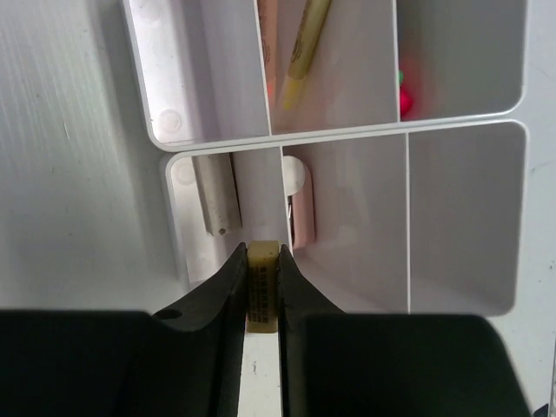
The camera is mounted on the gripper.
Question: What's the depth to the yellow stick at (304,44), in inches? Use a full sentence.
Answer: Measured from the camera, the yellow stick at (304,44) is 7.2 in away.

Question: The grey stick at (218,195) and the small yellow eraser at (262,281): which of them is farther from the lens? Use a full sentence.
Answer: Depth comparison of the grey stick at (218,195) and the small yellow eraser at (262,281): the farther is the grey stick.

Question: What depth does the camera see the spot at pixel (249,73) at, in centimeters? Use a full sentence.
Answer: The z-distance from the camera to the spot at pixel (249,73) is 15.2 cm.

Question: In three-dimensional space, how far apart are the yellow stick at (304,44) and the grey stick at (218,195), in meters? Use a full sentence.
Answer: Measured point to point, the yellow stick at (304,44) and the grey stick at (218,195) are 0.107 m apart.

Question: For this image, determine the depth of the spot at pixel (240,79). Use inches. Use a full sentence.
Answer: The distance between the lens and the spot at pixel (240,79) is 6.7 in.

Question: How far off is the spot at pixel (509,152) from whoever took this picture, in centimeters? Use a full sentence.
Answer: The z-distance from the camera to the spot at pixel (509,152) is 15.1 cm.

